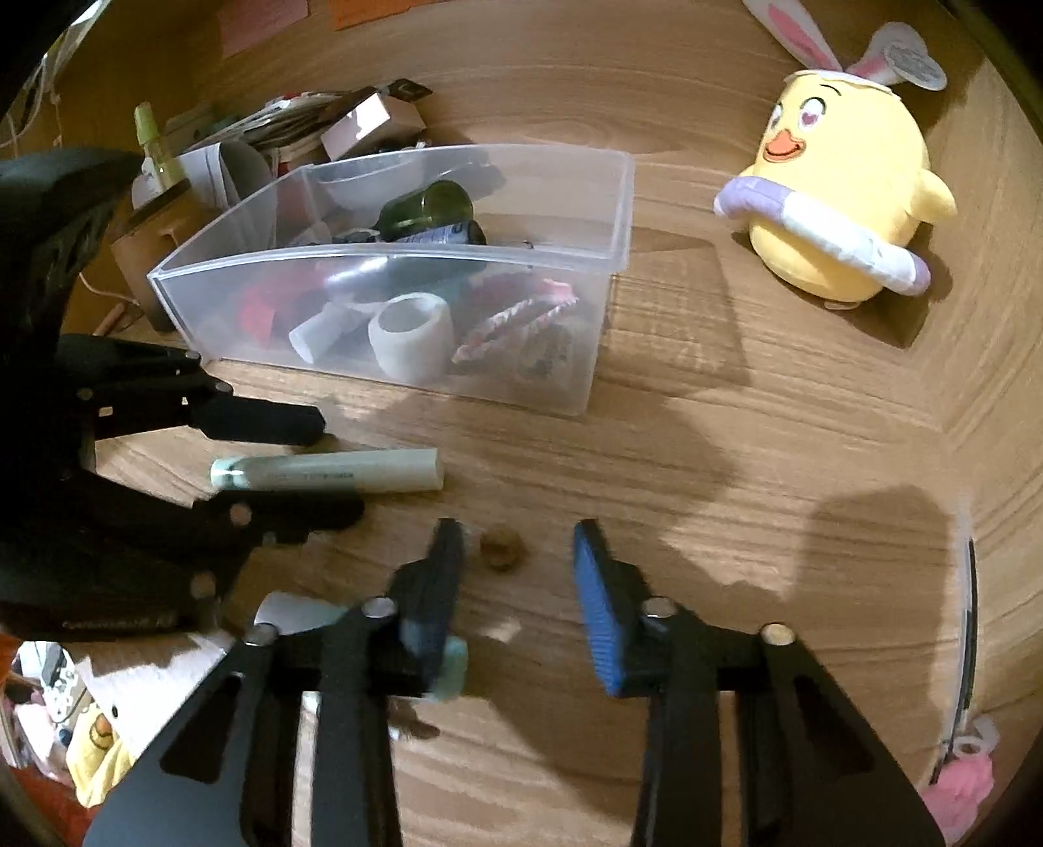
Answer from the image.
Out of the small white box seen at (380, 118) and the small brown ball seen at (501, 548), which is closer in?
The small brown ball
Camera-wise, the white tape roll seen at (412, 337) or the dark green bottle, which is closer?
The white tape roll
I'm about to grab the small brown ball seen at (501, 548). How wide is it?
1.5 cm
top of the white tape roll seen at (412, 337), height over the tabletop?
5.2 cm
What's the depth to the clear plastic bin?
13.0 cm
